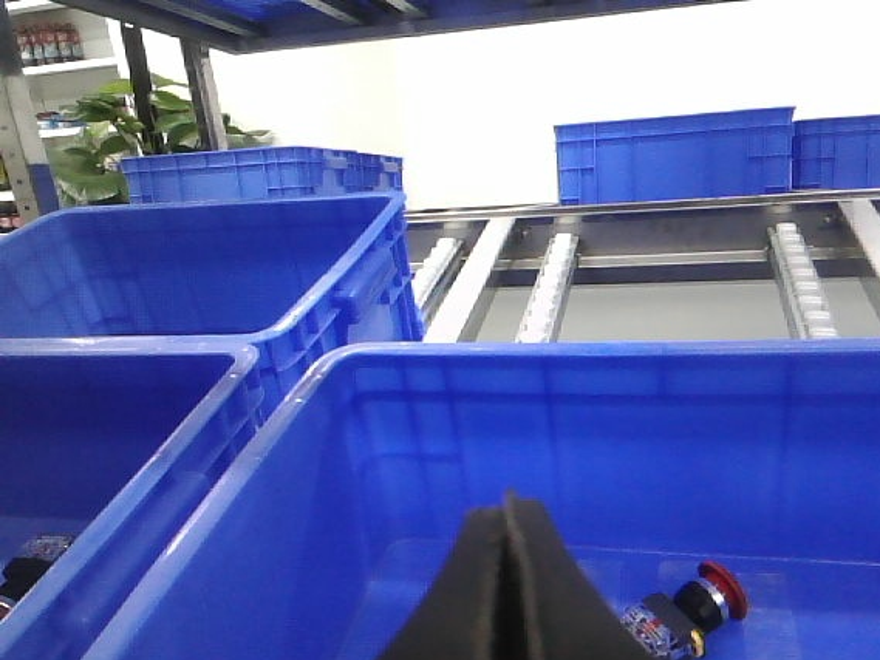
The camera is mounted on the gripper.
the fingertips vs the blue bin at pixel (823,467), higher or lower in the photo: Lower.
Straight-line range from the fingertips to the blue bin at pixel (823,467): 400 mm.
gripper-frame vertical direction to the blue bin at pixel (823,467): Down.
